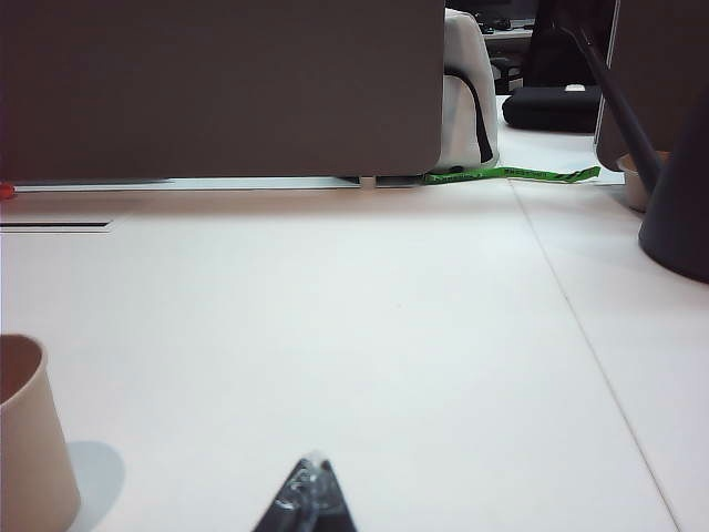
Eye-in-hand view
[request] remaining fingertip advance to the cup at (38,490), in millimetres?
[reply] 84 millimetres.
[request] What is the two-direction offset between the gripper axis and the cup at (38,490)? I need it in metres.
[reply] Left 0.148 metres and down 0.137 metres.
